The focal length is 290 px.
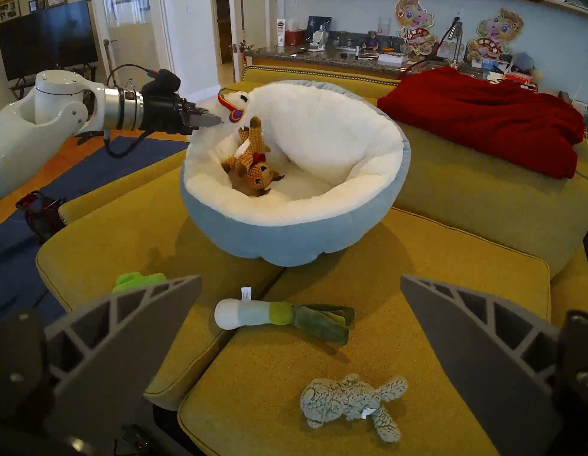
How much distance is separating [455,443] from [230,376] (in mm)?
361

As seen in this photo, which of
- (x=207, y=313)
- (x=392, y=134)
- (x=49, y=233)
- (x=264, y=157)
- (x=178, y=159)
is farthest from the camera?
(x=49, y=233)

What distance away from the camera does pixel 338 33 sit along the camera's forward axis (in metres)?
1.984

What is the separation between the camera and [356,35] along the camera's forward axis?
194.7cm

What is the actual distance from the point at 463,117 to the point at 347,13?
1769 millimetres

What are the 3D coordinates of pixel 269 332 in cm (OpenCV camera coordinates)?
(-4.3, 18.9, 52.9)

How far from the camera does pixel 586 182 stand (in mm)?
586

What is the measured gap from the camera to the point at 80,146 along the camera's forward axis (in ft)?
9.035

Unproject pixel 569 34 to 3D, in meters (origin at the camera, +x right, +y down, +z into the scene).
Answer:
(1.680, -1.145, 1.252)

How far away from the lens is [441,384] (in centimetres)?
44.1

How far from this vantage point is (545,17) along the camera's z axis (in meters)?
1.279

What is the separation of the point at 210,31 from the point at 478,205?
4096 millimetres

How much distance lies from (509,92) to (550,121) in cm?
18.3

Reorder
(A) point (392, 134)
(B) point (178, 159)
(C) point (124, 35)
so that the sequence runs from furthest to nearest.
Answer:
(C) point (124, 35), (B) point (178, 159), (A) point (392, 134)

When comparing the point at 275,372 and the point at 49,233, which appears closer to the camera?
the point at 275,372

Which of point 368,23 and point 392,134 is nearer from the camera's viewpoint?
point 392,134

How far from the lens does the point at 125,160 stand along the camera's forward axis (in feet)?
8.031

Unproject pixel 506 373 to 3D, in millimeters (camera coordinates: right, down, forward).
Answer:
(49, 35, 61)

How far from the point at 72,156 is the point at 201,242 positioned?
2800 mm

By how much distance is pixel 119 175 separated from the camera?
7.376ft

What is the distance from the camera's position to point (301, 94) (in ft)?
2.010

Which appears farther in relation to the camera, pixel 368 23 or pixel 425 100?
pixel 368 23

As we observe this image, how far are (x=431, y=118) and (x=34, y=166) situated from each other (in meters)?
0.861
